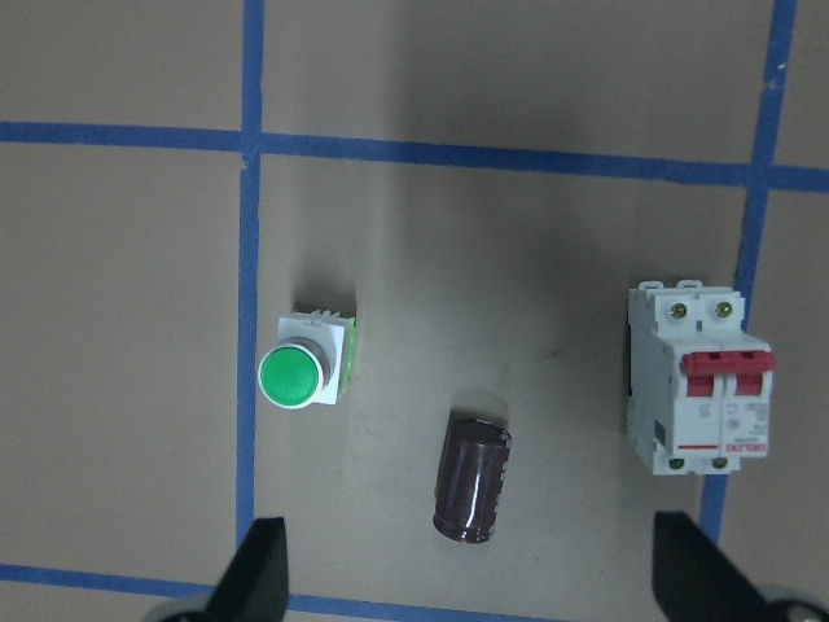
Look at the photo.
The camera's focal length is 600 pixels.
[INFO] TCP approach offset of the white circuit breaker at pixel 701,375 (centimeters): 6.2
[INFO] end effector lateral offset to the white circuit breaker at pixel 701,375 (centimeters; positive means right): 9.1
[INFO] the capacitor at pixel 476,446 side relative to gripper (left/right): right
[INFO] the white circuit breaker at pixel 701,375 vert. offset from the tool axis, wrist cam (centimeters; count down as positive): -2.9
